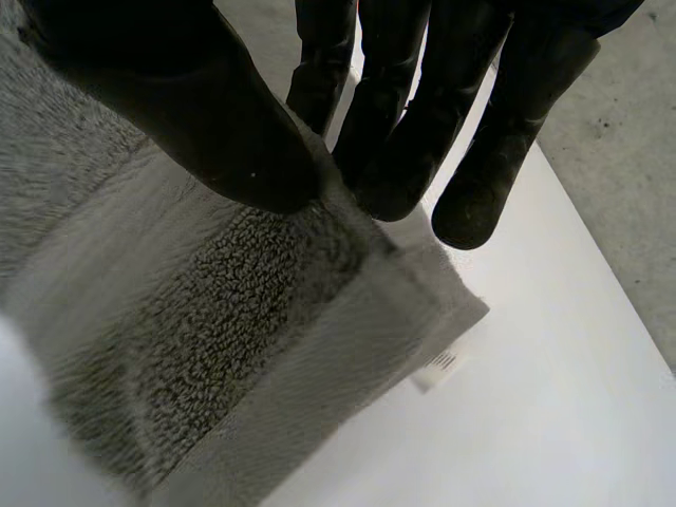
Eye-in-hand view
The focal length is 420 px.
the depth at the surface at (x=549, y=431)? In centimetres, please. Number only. 32.5
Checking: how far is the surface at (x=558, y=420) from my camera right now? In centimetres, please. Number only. 33.6
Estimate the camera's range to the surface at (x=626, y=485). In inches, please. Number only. 13.7
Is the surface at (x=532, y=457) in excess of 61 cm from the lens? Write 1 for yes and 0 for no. 0
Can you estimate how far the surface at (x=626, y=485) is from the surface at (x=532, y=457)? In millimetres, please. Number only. 122
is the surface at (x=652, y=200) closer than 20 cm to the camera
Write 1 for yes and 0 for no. 0
